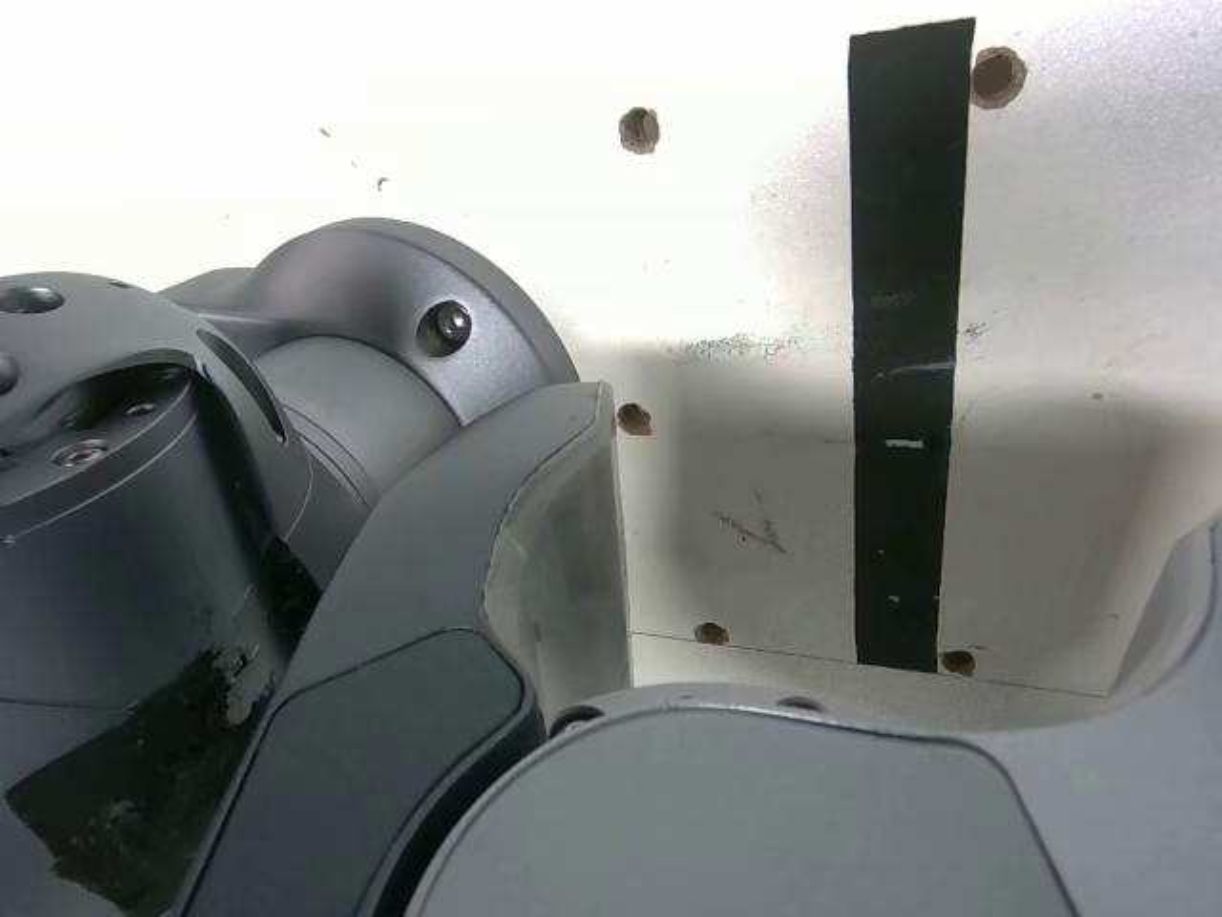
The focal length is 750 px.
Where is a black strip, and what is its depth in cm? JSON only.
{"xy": [909, 75], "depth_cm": 13.0}
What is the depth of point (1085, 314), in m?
0.14
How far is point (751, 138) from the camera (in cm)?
14.4
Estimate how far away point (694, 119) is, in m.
0.15
